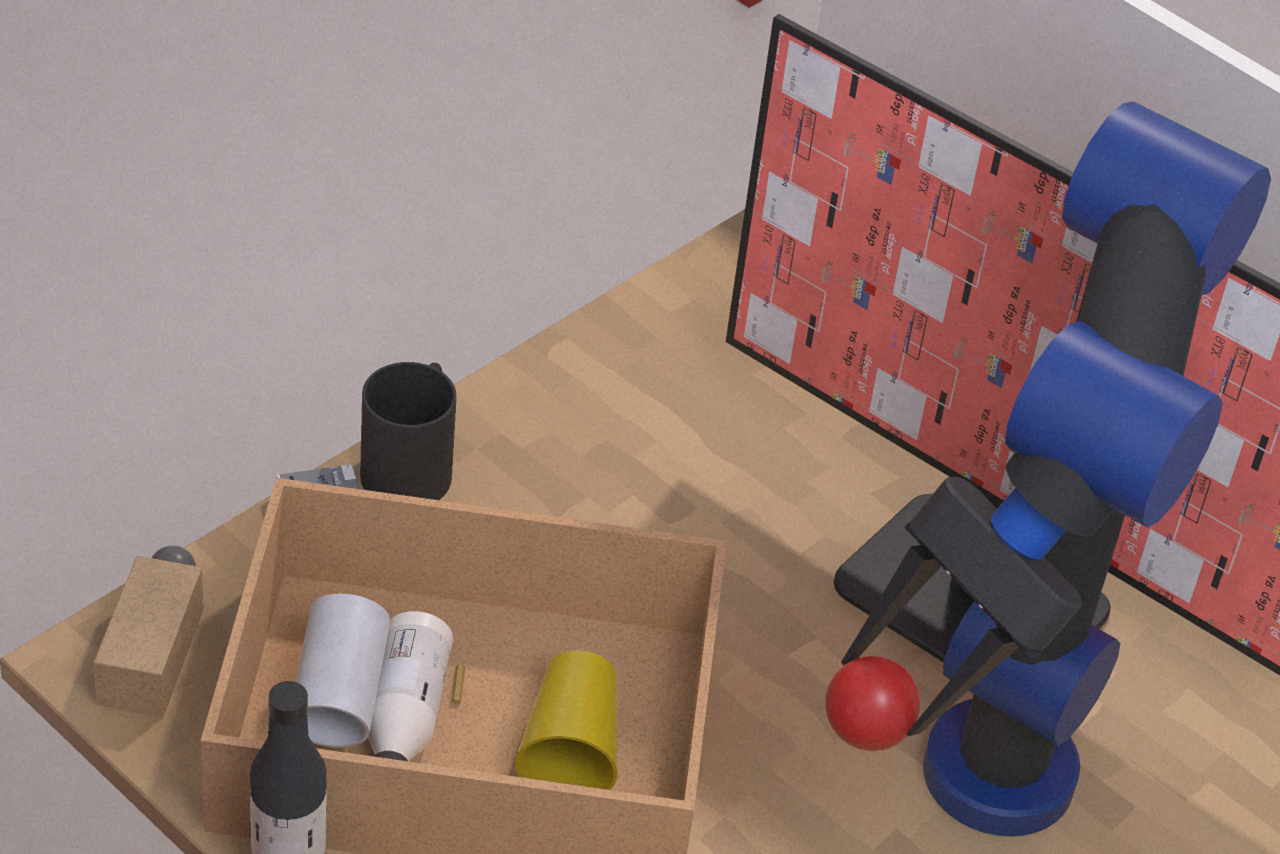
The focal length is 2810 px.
Q1. Compute the norm of the vector from the bottle @ (410,685) to the monitor @ (950,316).
1: 0.56 m
2: 0.31 m
3: 1.01 m
A1. 1

Q2. What distance separates the monitor @ (950,316) from the camera?
1: 2.42 m
2: 5.54 m
3: 1.60 m
4: 3.66 m
A2. 1

Q3. What's the distance from my viewpoint to the surface at (358,519)?
1: 2.49 m
2: 0.58 m
3: 5.17 m
4: 1.20 m
A3. 1

Q4. The bottle @ (410,685) is less than 1.1 m from camera, true?
1: Yes
2: No
A4. 2

Q5. Has the surface at (1169,761) got more than 1.4 m of space between it and the camera?
1: Yes
2: No
A5. 1

Q6. What depth does the camera see the surface at (1234,542) at?
1: 10.14 m
2: 2.35 m
3: 4.88 m
4: 21.06 m
A6. 2

Q7. depth from camera for the cup @ (573,724)
1: 2.34 m
2: 3.62 m
3: 0.98 m
4: 1.52 m
A7. 1

Q8. Please report the distance between the lens and the surface at (586,797).
1: 2.25 m
2: 4.49 m
A8. 1

